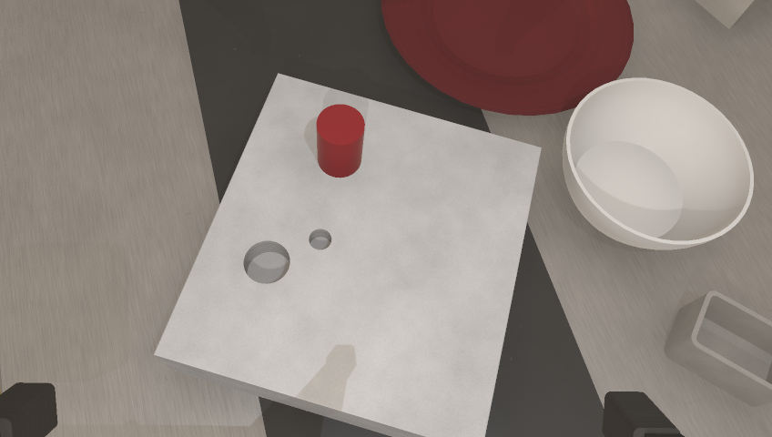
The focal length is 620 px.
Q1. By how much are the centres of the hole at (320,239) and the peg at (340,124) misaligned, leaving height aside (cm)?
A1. 6.0

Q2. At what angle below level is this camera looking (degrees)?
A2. 65

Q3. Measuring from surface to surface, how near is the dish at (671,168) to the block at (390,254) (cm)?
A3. 1.6

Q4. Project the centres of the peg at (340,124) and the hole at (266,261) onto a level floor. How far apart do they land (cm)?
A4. 8.6

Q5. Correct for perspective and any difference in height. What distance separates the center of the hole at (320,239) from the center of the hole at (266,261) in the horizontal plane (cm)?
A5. 3.6

